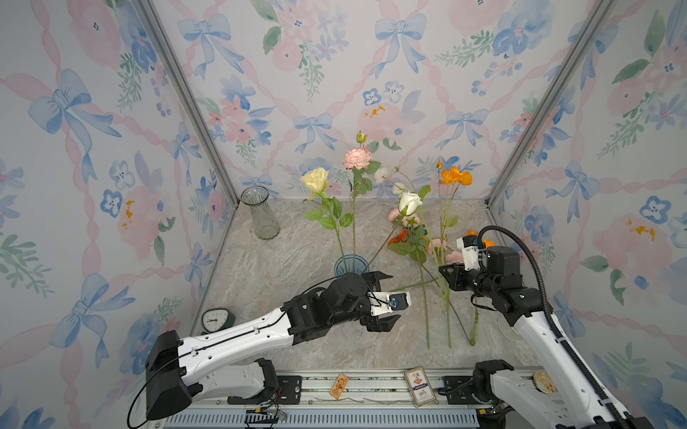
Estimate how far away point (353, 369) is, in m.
0.80
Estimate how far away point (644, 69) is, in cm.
62.1
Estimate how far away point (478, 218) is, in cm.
117.5
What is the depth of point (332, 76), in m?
0.86
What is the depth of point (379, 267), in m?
1.02
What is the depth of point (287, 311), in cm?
50.2
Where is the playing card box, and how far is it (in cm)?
(421, 392), 73.8 cm
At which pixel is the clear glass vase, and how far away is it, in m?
(257, 197), 1.000 m
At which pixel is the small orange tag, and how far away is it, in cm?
(341, 381), 76.2 cm
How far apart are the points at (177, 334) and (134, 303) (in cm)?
32.3
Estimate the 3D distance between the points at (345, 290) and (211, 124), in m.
0.84
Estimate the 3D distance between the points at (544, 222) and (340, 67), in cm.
87.3
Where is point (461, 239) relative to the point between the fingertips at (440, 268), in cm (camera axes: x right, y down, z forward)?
2.9, -8.9, -7.5
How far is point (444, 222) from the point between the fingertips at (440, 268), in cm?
14.8
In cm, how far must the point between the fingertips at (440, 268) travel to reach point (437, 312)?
20.1
